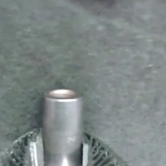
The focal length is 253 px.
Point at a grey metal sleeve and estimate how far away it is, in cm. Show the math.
Position in the image: (62, 121)
Edge pixels: (42, 132), (82, 132)
Apparent size = 82 − 42 = 40 px
Physical size ≈ 1.9 cm
Distance = focal length × physical size ÷ apparent size = 253 × 1.9 ÷ 40 = 12.0 cm
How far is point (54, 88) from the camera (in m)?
0.136
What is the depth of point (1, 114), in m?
0.140
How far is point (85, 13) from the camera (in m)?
0.125
